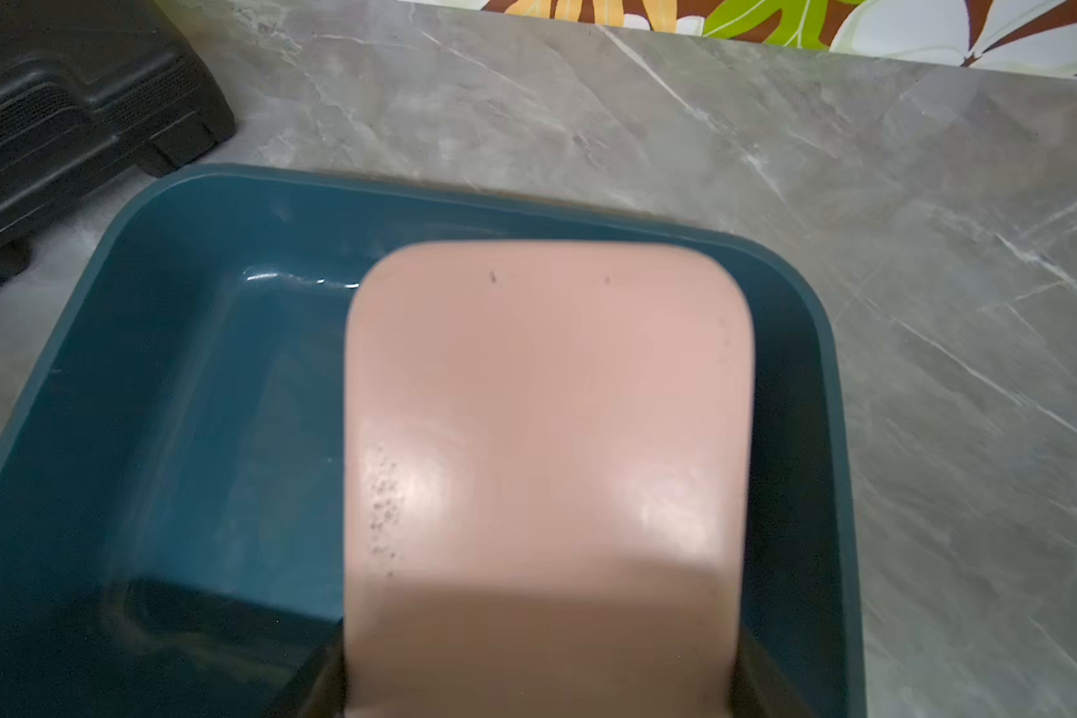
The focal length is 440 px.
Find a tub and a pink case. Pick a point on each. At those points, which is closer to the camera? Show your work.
Tub: pixel (169, 404), depth ≈ 24.6 cm
Pink case: pixel (545, 440), depth ≈ 7.4 cm
Comparison: 7.4 < 24.6
Closer: pink case
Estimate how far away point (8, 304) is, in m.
0.281
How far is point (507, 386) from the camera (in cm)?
7.4
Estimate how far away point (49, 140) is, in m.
0.279
